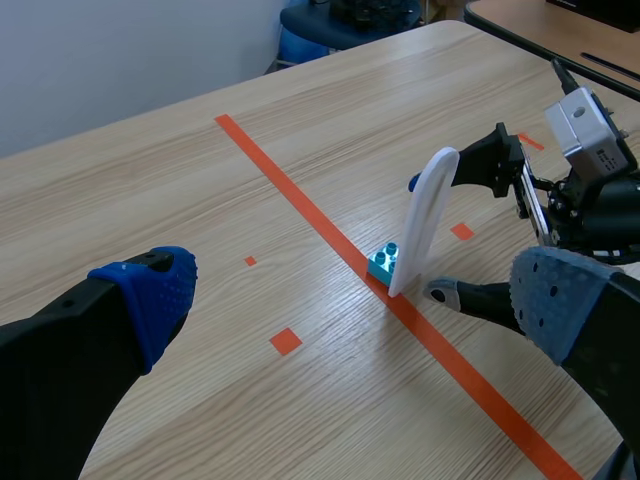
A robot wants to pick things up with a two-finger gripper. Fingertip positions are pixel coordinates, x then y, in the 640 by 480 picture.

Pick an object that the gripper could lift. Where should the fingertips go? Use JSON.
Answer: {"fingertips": [[404, 172], [459, 205]]}

